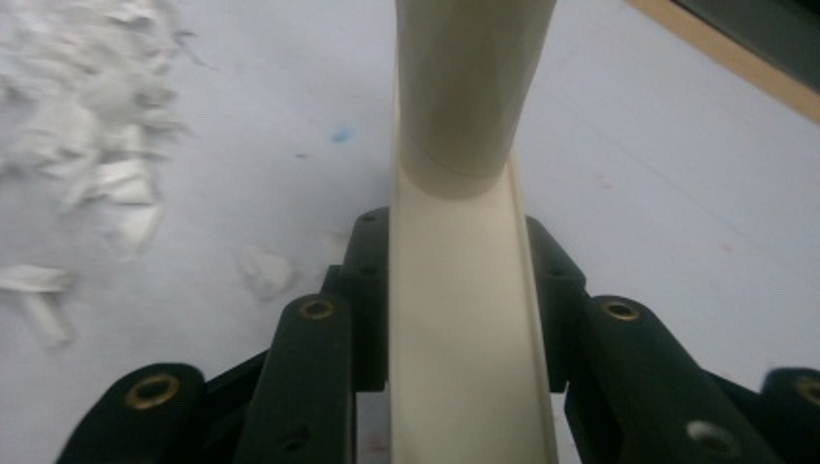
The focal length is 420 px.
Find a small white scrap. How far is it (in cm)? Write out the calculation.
Position in the image: (269, 273)
Edge pixels: (243, 249), (286, 291)
Size in the image = √((286 − 243)² + (291 − 249)²) = 60 px
Real size ≈ 2.3 cm
Depth = focal length × real size / size in the image = 420 × 2.3 / 60 = 16.1 cm
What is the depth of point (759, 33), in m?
1.265
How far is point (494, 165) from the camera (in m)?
0.091
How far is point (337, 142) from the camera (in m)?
0.196
